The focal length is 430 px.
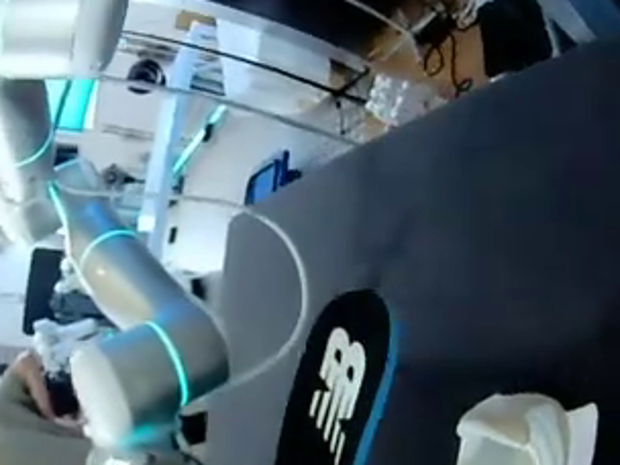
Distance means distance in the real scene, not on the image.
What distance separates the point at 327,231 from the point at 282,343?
211mm

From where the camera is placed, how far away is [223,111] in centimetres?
404.9

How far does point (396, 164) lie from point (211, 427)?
75.7cm

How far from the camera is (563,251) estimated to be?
33.9 centimetres

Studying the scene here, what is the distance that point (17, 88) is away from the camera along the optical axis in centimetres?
35.8

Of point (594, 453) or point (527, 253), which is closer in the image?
point (594, 453)

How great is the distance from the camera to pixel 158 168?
2297 millimetres

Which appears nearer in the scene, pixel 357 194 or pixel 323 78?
pixel 357 194

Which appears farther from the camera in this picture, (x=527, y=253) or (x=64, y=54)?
(x=527, y=253)

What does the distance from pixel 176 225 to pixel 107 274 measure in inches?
161.96

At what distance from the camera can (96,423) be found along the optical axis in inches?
14.13

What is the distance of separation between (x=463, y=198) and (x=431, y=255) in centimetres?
7.7

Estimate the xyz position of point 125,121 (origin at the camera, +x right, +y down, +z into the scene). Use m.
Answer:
(-1.881, -1.257, 4.181)

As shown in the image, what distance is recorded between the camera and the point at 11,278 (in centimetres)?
534.8

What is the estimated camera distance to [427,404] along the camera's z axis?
0.430 meters

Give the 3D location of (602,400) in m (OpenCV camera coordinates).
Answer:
(0.239, 0.116, 0.269)

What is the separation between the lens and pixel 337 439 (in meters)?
0.170

